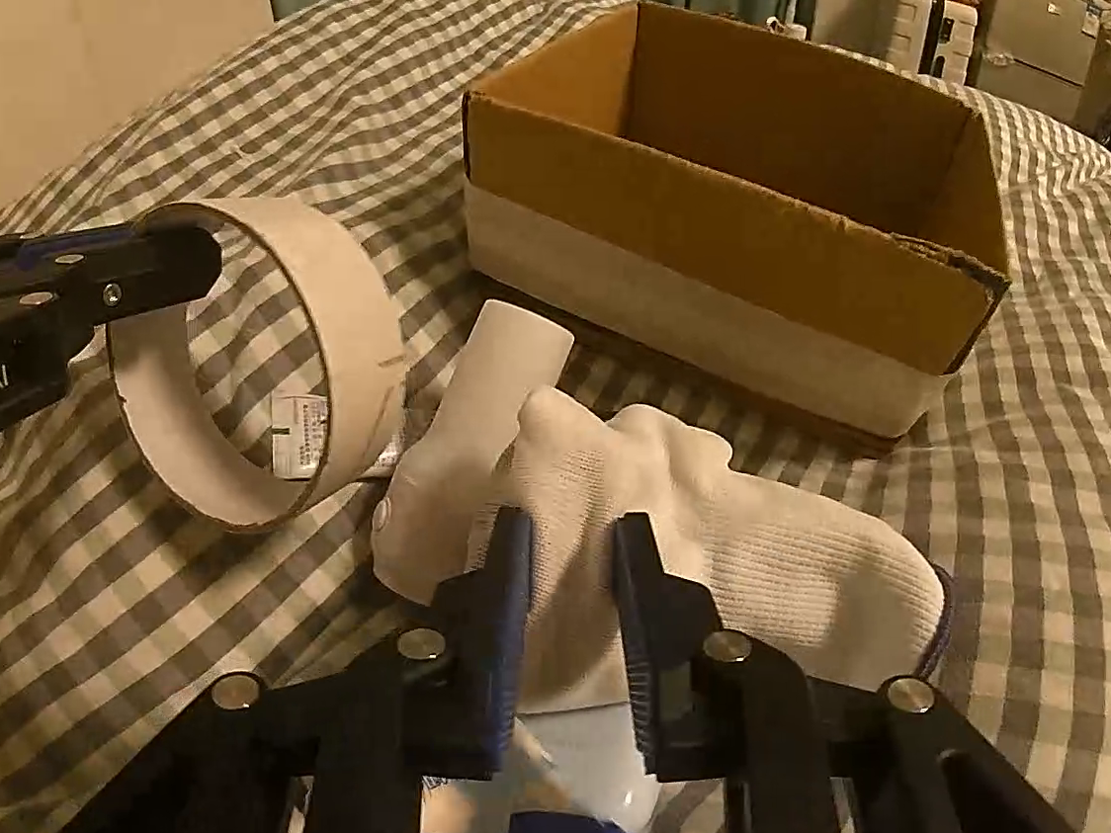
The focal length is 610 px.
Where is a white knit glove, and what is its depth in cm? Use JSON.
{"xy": [722, 528], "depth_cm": 13.3}
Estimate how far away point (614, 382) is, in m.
0.278
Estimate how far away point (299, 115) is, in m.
0.319
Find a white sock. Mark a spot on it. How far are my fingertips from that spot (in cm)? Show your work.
Where the fingertips would meet: pixel (577, 541), depth: about 12.9 cm
White sock: pixel (472, 420), depth: about 18.8 cm
Forward = object depth - fingertip depth = 18.8 - 12.9 = 5.9 cm
Right of the fingertips: about -3.2 cm
Down from the fingertips: about -2.2 cm
Distance = sqrt(forward^2 + right^2 + down^2) = sqrt(5.9^2 + (-3.2)^2 + (-2.2)^2) = 7.1 cm
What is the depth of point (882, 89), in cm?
29.5
